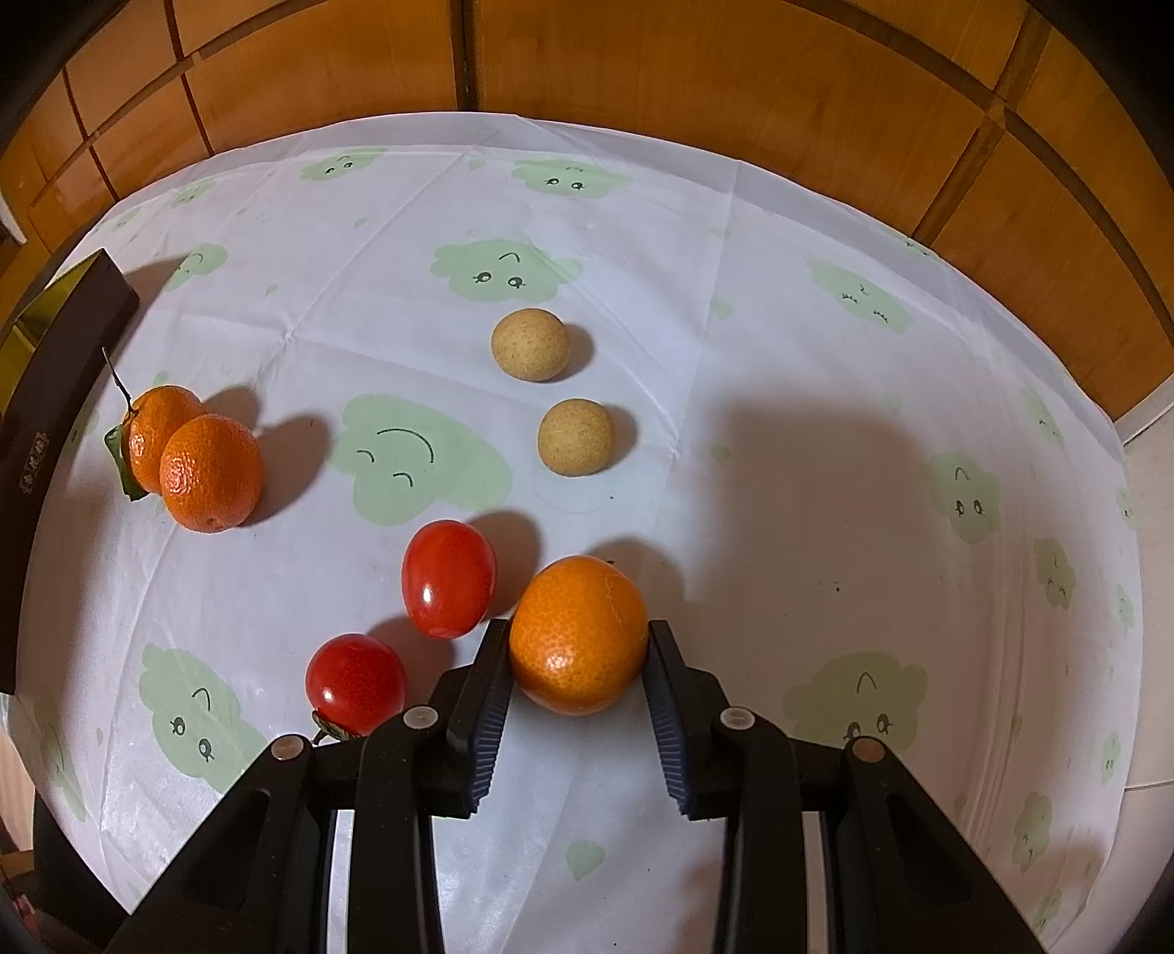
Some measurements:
Is the breadth of the cherry tomatoes @ (448, 578) smaller than 2 in? Reply YES or NO. Answer: YES
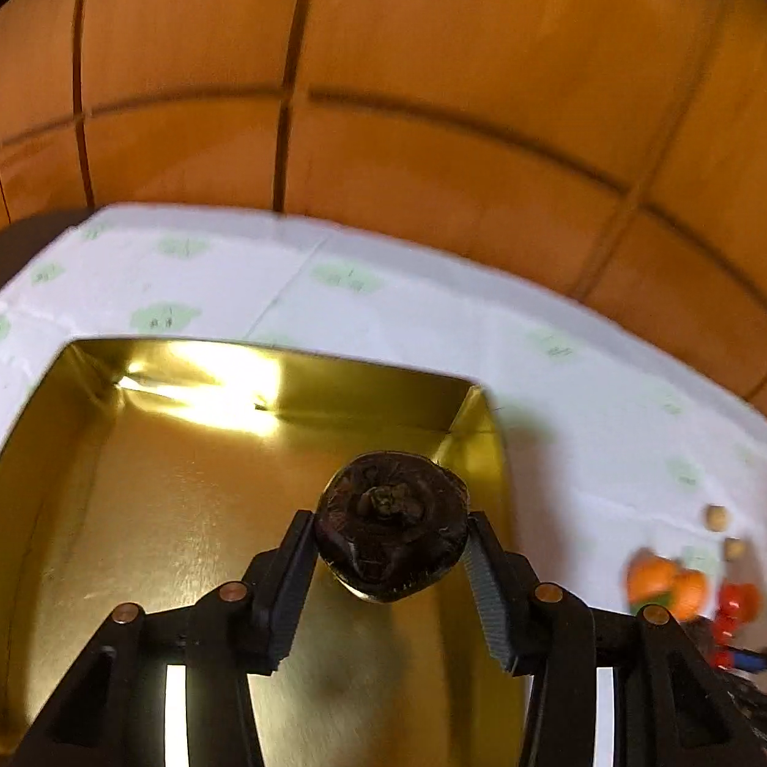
Is the breadth of the dark brown round fruit @ (391, 526) smaller than 0.94 in? Reply YES or NO. Answer: NO
